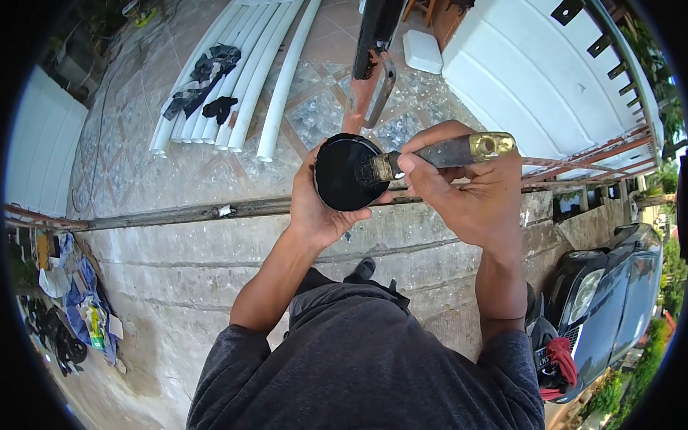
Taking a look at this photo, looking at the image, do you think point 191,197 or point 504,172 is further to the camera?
point 191,197

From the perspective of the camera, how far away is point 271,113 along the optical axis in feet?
3.527

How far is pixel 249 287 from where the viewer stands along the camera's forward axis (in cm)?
30.3

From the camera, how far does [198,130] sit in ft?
3.404

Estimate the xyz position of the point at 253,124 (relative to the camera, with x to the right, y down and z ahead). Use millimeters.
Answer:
(-524, -515, 1146)

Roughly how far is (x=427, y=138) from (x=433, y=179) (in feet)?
0.098

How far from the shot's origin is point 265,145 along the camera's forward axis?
109.7cm

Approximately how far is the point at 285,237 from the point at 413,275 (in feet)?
4.348

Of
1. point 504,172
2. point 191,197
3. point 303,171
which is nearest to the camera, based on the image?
point 504,172

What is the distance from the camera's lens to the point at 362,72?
0.262 m

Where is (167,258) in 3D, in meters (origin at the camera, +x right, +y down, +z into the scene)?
(-1.298, 0.333, 1.265)

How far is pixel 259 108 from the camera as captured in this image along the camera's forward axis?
1.224 meters

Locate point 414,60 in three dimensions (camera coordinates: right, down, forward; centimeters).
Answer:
(46.6, -102.3, 119.1)

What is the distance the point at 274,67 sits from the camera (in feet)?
3.857

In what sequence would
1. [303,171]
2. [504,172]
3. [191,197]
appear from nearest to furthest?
[504,172] → [303,171] → [191,197]

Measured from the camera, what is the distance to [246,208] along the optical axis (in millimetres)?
1401

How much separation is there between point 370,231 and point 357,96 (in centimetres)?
112.4

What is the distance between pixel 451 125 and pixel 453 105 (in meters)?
1.558

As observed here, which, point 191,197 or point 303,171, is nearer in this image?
point 303,171

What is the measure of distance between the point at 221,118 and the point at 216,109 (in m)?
0.070

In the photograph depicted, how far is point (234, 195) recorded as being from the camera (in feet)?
4.303

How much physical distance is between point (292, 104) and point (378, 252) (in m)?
1.060
